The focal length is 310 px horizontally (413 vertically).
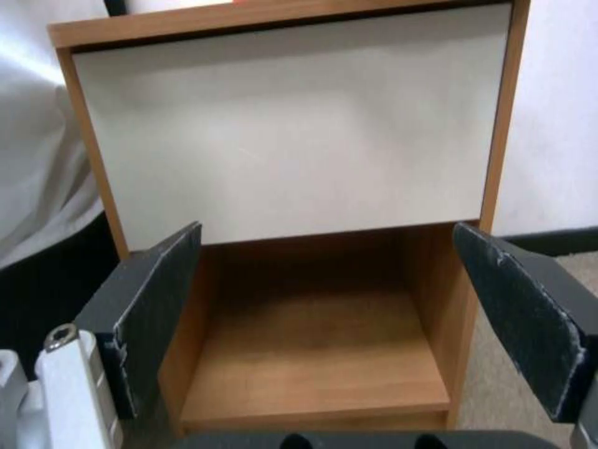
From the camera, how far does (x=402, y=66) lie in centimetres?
24.6

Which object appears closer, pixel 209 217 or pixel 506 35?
pixel 506 35

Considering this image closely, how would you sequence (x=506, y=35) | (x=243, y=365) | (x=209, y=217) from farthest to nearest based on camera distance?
1. (x=243, y=365)
2. (x=209, y=217)
3. (x=506, y=35)

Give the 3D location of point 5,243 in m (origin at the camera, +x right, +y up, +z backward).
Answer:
(-0.249, -0.011, -0.253)

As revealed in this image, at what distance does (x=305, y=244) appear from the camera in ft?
2.152

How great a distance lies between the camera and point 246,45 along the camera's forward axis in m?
0.241

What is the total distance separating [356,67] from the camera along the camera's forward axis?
24.7 cm

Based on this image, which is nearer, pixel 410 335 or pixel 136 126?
pixel 136 126

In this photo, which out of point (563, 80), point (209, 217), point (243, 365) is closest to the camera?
point (209, 217)

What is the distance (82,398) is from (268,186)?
0.233 meters

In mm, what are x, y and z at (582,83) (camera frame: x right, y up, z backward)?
(525, 199, -558)

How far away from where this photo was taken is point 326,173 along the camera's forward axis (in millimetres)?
281

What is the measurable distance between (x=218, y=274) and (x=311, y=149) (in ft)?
1.302

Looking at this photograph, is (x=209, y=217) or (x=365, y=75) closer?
(x=365, y=75)

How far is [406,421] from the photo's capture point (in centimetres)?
42.2

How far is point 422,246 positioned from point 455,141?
0.224 m

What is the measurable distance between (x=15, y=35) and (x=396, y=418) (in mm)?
543

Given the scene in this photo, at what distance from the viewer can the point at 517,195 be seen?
0.641 metres

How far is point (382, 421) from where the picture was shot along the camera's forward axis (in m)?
0.420

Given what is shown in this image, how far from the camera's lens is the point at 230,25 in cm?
22.4

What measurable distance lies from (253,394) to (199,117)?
308mm

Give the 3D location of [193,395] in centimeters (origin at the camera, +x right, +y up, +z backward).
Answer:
(-15.7, -18.6, -44.3)

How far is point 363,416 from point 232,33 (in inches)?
14.96
